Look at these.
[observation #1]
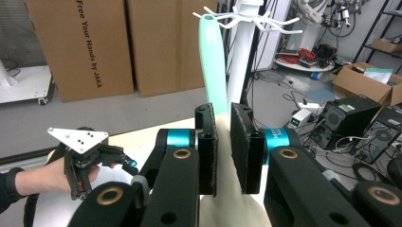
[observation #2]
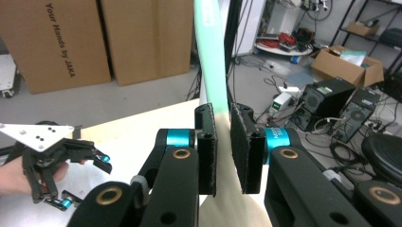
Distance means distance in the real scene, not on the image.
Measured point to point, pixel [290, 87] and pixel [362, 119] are 0.77 m apart.
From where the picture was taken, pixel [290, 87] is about 2.06 m away.
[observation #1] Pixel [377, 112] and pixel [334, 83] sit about 0.92 m from each other.
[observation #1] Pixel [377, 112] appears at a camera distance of 1.48 m.
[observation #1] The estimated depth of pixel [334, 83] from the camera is 2.31 m.
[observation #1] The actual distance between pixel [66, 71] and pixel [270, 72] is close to 2.16 m.
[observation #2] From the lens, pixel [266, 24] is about 2.61 m away.
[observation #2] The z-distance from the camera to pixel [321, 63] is 2.27 m.
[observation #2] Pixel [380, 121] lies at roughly 1.67 m from the camera.
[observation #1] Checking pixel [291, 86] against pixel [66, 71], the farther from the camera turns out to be pixel [291, 86].
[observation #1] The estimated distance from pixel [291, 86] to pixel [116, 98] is 1.87 m.
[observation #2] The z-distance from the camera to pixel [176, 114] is 0.68 m.
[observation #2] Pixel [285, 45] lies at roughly 2.50 m from the camera.
